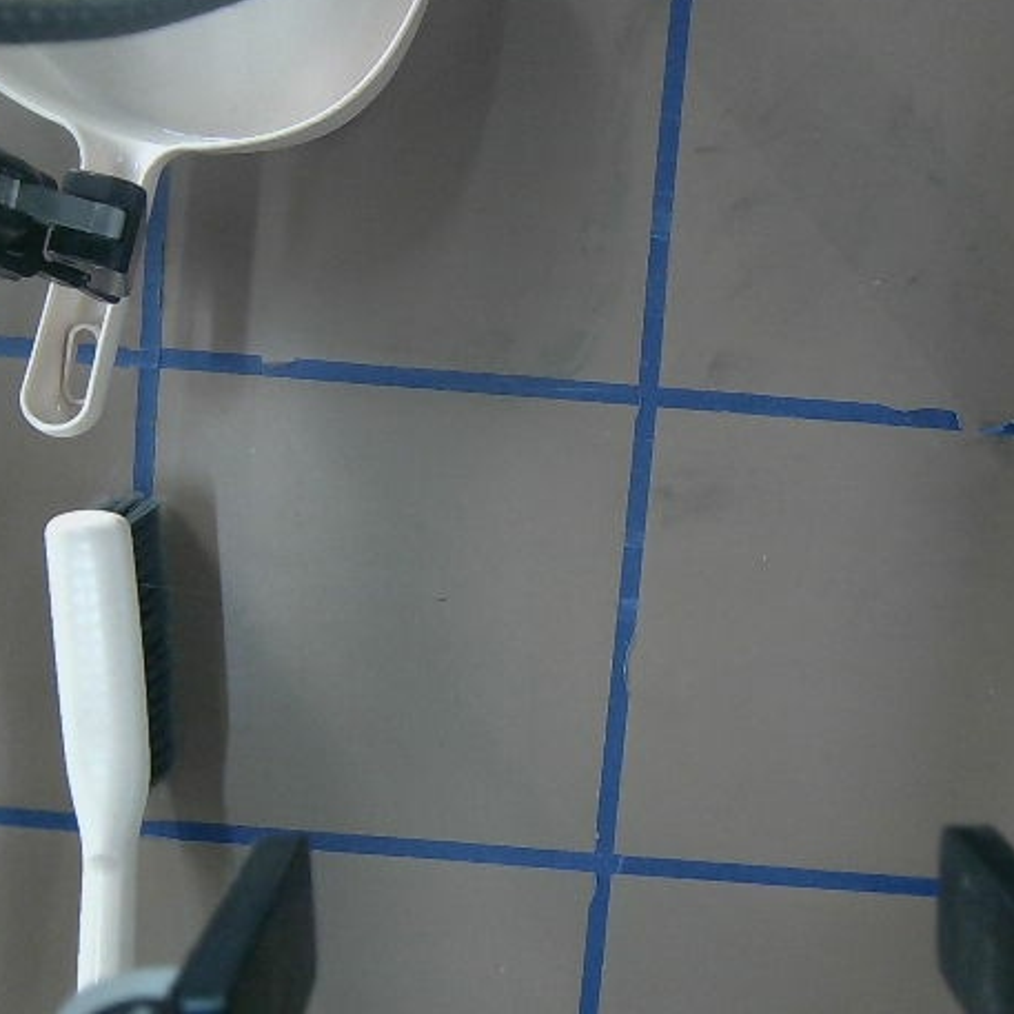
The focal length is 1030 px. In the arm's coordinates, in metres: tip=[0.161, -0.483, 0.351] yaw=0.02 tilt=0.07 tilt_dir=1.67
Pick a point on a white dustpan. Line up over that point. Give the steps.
White dustpan: at (276, 69)
Spot straight below the gripper: (575, 579)
Error right in the image ≈ -0.138 m
Error up in the image ≈ 0.248 m
Image right, in the arm's axes = (cos(yaw), sin(yaw)) = (cos(0.02), sin(0.02)) = (1.000, 0.020)
Image up, in the arm's axes = (-sin(yaw), cos(yaw)) = (-0.020, 1.000)
Move = error right · image right + error up · image up = -0.138 · (1.000, 0.020) + 0.248 · (-0.020, 1.000) = (-0.143, 0.245) m
Goal = tip + move = (0.161, -0.483) + (-0.143, 0.245) = (0.018, -0.238) m
Length of the move = √((-0.143)² + 0.245²) = 0.284 m
Already lined up (within 0.02 m)? 0.284 ≥ 0.02, so no
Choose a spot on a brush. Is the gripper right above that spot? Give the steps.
Brush: at (103, 553)
Spot straight below the gripper: (575, 579)
Error right in the image ≈ -0.210 m
Error up in the image ≈ 0.022 m
Image right, in the arm's axes = (cos(yaw), sin(yaw)) = (cos(0.02), sin(0.02)) = (1.000, 0.020)
Image up, in the arm's axes = (-sin(yaw), cos(yaw)) = (-0.020, 1.000)
Move = error right · image right + error up · image up = -0.210 · (1.000, 0.020) + 0.022 · (-0.020, 1.000) = (-0.210, 0.018) m
Goal = tip + move = (0.161, -0.483) + (-0.210, 0.018) = (-0.049, -0.465) m
Length of the move = √((-0.210)² + 0.018²) = 0.211 m
Lined up (within 0.02 m)? 0.211 ≥ 0.02, so no
